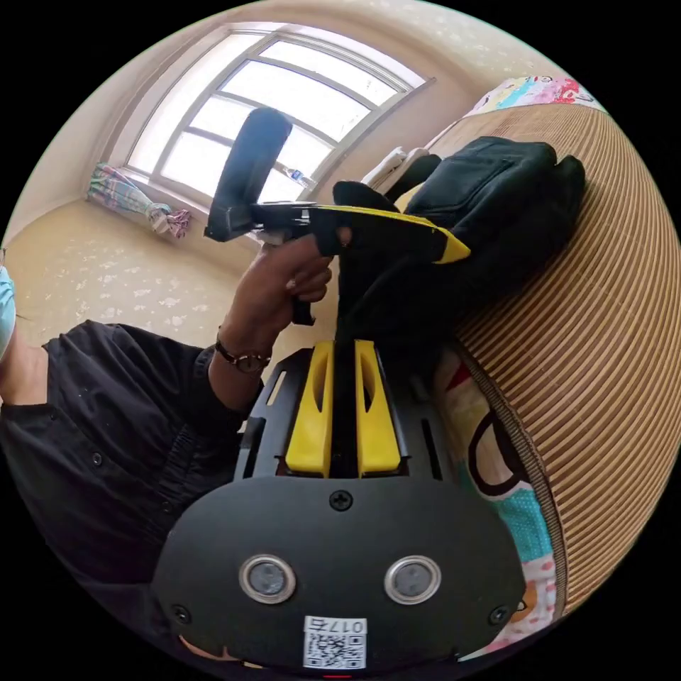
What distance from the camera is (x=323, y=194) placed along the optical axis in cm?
106.5

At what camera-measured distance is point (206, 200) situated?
1.06 m
